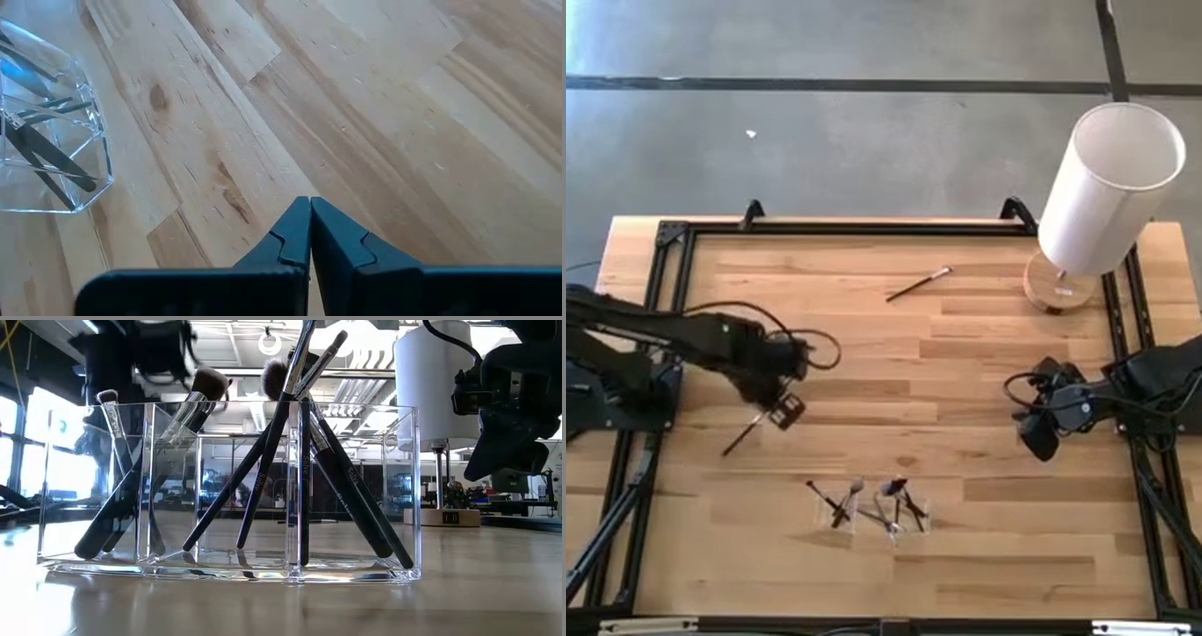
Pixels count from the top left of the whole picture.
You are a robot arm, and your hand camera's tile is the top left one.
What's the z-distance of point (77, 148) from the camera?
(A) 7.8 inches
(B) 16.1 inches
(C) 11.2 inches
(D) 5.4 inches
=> (C)
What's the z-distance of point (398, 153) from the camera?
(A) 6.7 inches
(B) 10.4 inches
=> (A)
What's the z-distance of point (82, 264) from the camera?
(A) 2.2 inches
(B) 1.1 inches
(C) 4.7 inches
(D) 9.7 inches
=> (D)
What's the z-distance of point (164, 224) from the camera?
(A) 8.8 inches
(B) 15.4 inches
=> (A)
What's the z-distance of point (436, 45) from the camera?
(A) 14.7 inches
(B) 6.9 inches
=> (B)
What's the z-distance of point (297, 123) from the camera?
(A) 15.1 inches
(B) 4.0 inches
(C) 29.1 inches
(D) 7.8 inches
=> (D)
